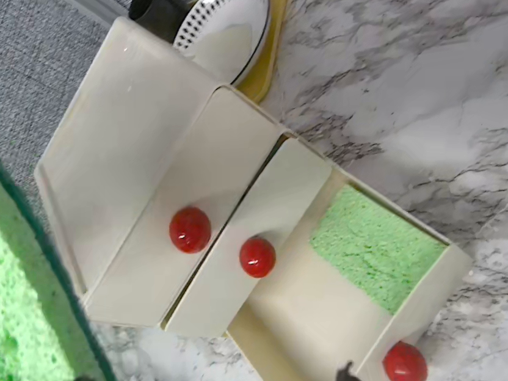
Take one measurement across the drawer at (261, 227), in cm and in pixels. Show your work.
Actual size ≈ 17.8 cm
Edge pixels: (192, 335), (311, 150)
Size in the image = sqrt((311 - 192)^2 + (335 - 150)^2) = 220 px
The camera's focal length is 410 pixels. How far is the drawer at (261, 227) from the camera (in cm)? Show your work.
Distance from the camera = focal length * actual size / size in the image = 410 * 17.8 / 220 = 33.2 cm
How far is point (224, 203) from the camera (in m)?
0.309
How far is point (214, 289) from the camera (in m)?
0.342
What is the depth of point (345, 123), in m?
0.460
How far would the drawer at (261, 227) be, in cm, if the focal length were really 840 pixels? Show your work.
Distance from the camera = focal length * actual size / size in the image = 840 * 17.8 / 220 = 68.0 cm
